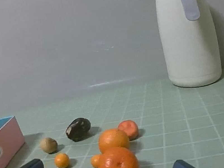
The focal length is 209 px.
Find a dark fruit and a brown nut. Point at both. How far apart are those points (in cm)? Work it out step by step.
Dark fruit: pixel (78, 129), depth ≈ 33.3 cm
Brown nut: pixel (48, 145), depth ≈ 31.9 cm
Difference in the image plane ≈ 5.3 cm
Depth difference = 33.3 - 31.9 = 1.4 cm
Straight-line distance = sqrt(difference in the image plane^2 + depth difference^2) = sqrt(5.3^2 + 1.4^2) = 5.5 cm
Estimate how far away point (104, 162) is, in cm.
20.7
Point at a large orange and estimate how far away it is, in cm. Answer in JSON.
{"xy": [119, 166], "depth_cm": 20.2}
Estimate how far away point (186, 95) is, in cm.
39.3
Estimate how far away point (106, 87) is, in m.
0.608
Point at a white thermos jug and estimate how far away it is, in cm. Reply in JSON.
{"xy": [188, 34], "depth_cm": 37.1}
